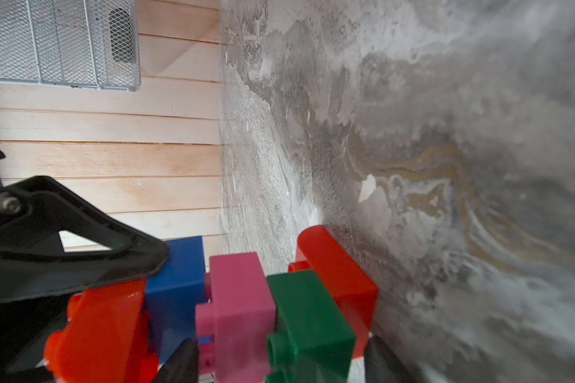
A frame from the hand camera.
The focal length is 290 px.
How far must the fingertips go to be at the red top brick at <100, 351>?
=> About 55 millimeters
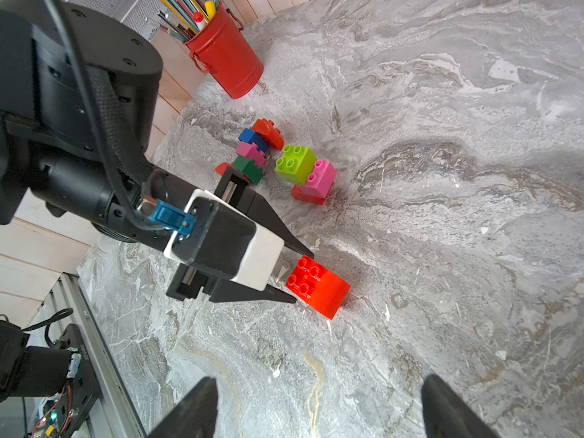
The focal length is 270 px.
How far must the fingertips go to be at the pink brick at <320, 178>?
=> About 215 millimeters
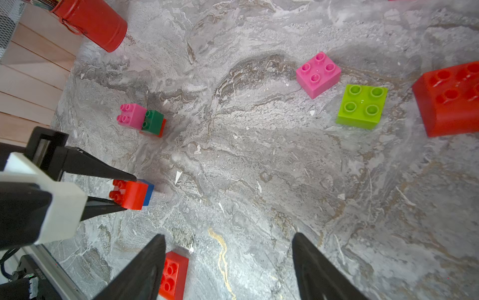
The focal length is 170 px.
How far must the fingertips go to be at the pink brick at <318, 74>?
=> About 173 millimeters
